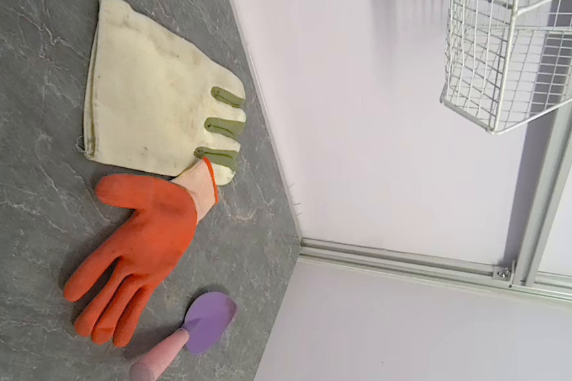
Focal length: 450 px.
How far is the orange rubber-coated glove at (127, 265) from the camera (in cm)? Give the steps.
Actual size ≈ 15.2 cm
Opposite edges: (103, 343), (155, 178)
Size in the image = √((155 − 103)² + (343 − 178)²) = 173 px
Distance from the camera = focal length × actual size / size in the image = 450 × 15.2 / 173 = 39.5 cm
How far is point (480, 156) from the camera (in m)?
0.638
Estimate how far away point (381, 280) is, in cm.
84.5
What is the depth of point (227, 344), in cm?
65.3
